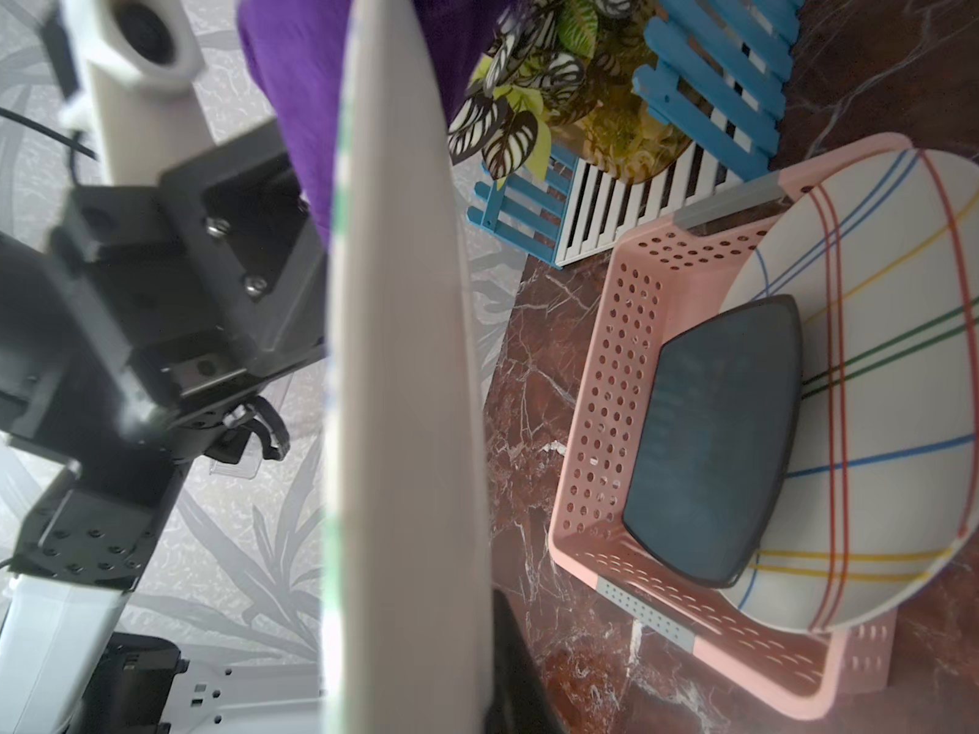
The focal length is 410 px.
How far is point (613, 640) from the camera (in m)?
0.380
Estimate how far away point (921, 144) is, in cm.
28.2
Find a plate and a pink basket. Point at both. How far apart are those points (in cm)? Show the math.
Plate: pixel (903, 258), depth ≈ 20.0 cm
Pink basket: pixel (670, 273), depth ≈ 40.6 cm
Offset in the image plane ≈ 3.8 cm
Depth offset = 40.6 - 20.0 = 20.6 cm
Straight-line distance = √(offset in the image plane² + depth offset²) = √(3.8² + 20.6²) = 20.9 cm
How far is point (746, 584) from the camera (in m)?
0.250
